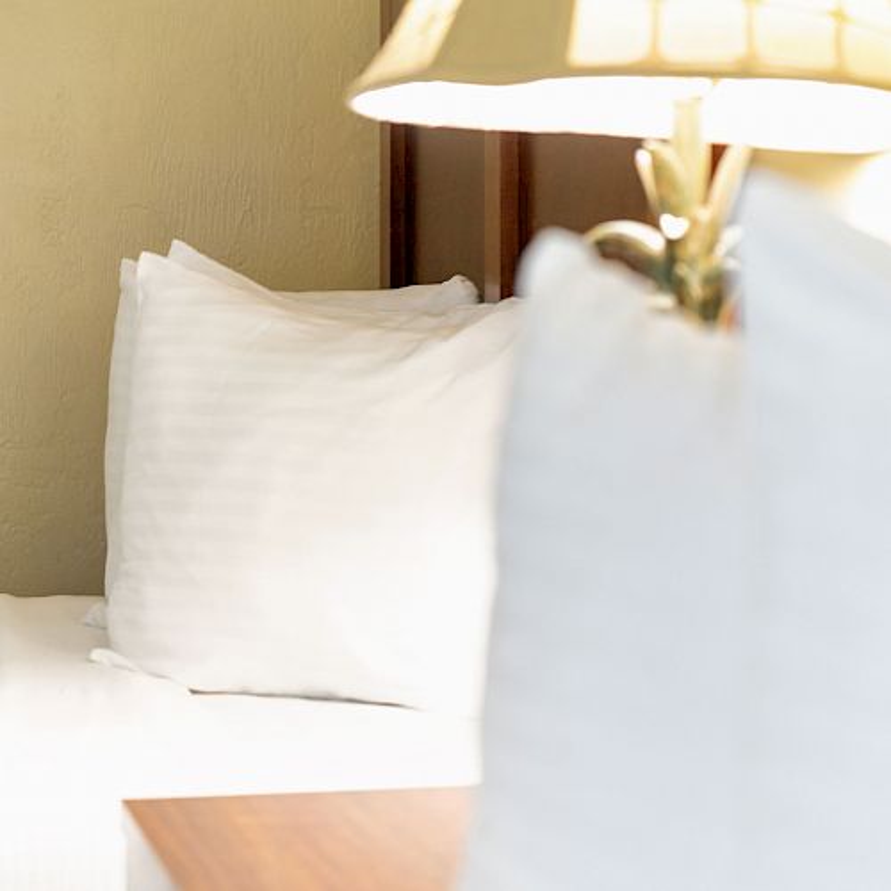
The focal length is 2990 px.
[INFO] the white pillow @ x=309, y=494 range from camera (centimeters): 333.0
